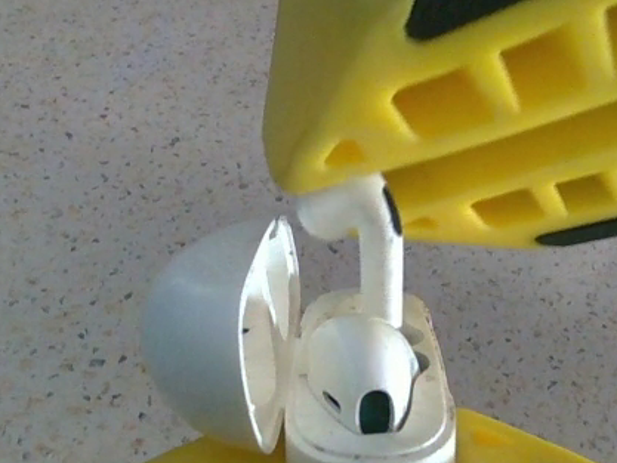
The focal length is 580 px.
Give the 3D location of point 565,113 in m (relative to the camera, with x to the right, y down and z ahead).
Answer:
(0.031, -0.014, 0.066)

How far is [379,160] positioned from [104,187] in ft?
0.67

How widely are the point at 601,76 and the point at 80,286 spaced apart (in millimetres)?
197

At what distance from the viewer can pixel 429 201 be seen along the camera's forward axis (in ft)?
0.28

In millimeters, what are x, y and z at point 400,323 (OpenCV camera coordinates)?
(13, 13, 83)

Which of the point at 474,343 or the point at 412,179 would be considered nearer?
the point at 412,179

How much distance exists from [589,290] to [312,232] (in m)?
0.20

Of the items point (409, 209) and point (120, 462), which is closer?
point (409, 209)

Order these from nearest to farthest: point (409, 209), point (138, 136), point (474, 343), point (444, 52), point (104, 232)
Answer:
point (444, 52)
point (409, 209)
point (474, 343)
point (104, 232)
point (138, 136)

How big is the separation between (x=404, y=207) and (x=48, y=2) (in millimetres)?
351

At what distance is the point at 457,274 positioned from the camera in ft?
0.78

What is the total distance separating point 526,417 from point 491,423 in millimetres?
135

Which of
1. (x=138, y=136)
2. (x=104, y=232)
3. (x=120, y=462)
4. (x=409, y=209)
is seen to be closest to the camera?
(x=409, y=209)

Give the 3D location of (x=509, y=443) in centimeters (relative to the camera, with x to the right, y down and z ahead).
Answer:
(2.6, 2.7, 7.1)

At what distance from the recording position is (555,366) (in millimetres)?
209

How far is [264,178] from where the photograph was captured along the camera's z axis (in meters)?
0.27

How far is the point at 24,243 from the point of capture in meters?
0.23

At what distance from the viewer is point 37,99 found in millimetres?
292

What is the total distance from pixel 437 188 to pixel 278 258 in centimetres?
2.6

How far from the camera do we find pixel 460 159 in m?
0.08

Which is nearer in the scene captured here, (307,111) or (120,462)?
(307,111)

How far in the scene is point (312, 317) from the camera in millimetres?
83

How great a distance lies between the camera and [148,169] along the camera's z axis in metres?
0.27
